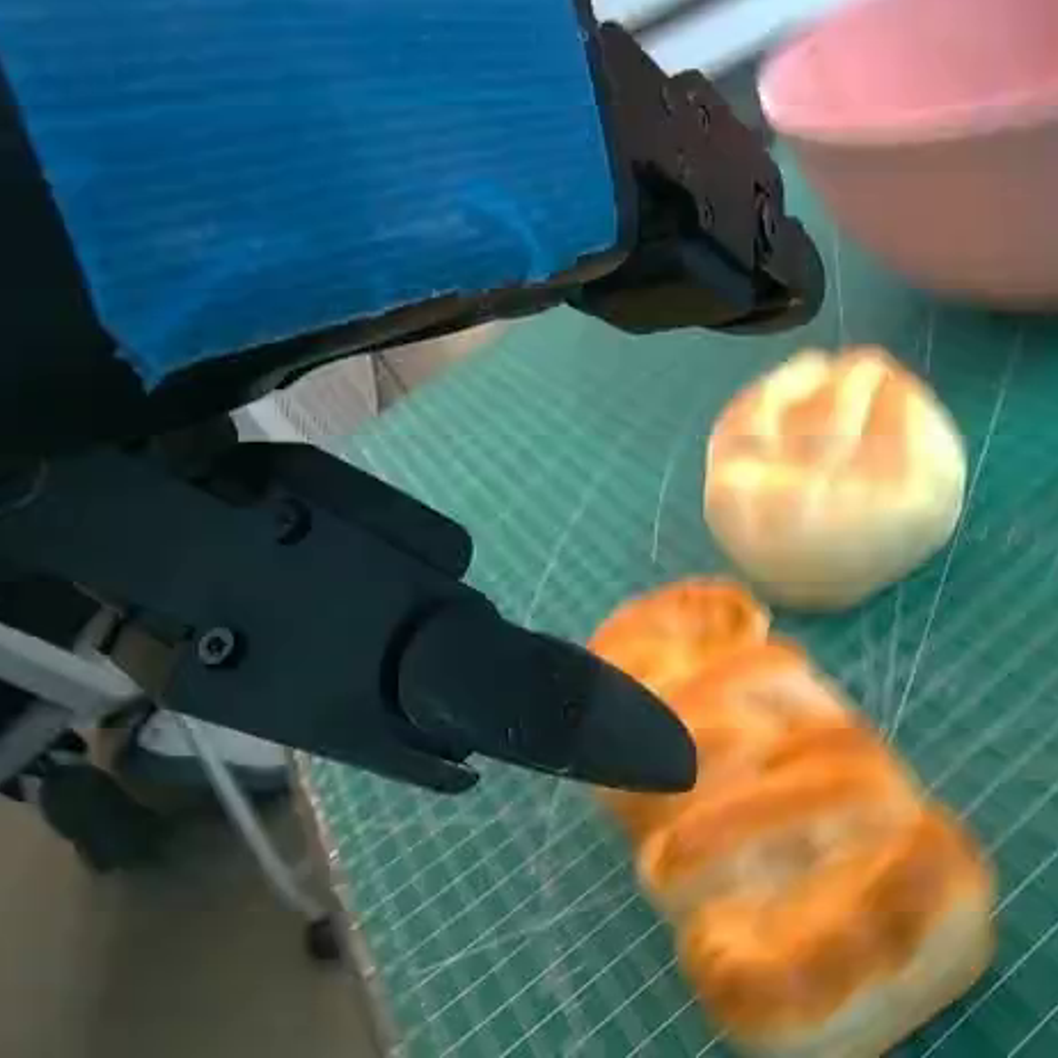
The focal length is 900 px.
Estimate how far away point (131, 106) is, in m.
0.050
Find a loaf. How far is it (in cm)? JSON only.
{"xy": [791, 855], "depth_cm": 16.5}
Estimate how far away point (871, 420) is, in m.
0.250
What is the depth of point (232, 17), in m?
0.052
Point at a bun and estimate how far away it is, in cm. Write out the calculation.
Location: (837, 475)
Opposite edges: (720, 551), (941, 403)
Span in the image = sqrt((941 - 720)^2 + (551 - 403)^2) = 266 px
Physical span ≈ 7.6 cm
Distance = focal length * physical span / span in the image = 900 * 7.6 / 266 = 25.7 cm
